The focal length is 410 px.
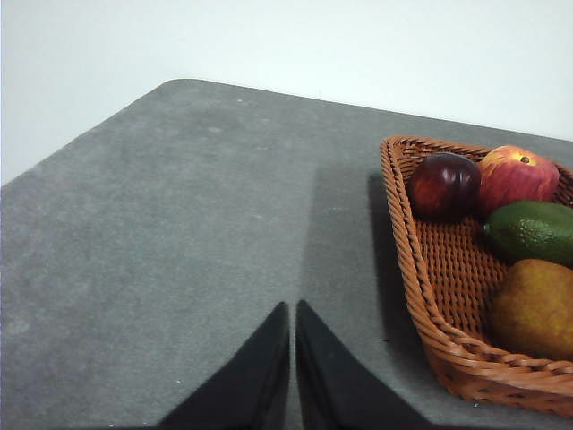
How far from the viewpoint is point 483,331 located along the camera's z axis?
0.277 metres

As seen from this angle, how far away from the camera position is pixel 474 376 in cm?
19.5

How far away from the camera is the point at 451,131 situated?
65.7 centimetres

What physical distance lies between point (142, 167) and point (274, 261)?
189 millimetres

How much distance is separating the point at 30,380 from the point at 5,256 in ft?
0.370

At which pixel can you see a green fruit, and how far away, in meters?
[534, 229], 0.318 meters

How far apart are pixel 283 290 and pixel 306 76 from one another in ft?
1.595

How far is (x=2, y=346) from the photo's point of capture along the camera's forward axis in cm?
22.8

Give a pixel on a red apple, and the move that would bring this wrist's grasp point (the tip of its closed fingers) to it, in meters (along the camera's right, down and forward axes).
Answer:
(519,176), offset (0.195, -0.063, 0.231)

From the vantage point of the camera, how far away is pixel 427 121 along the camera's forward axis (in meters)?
0.686

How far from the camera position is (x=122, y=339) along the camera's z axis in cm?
24.4

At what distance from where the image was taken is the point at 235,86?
2.313 ft

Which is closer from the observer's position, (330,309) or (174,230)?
(330,309)

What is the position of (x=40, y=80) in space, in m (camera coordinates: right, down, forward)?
(-0.444, -0.238, 0.718)

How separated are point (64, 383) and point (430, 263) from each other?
0.863ft

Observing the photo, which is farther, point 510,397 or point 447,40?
point 447,40

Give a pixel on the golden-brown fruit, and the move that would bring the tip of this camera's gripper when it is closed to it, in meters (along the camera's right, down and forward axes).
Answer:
(535,307), offset (0.143, 0.025, 0.120)

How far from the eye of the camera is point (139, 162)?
1.397ft

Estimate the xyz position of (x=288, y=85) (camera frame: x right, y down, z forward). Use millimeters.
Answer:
(-8, -223, 696)

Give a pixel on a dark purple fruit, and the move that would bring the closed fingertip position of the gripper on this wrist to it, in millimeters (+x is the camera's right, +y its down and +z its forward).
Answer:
(445, 185), offset (131, -56, 232)

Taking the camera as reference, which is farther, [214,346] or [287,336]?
[214,346]
